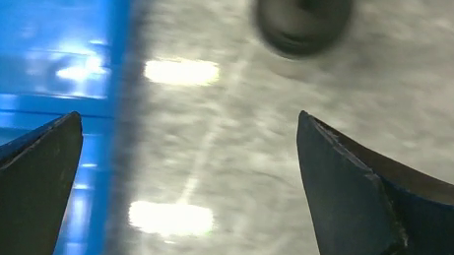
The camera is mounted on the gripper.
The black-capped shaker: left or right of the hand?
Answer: Right.
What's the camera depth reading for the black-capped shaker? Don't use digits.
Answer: Twenty-two centimetres.
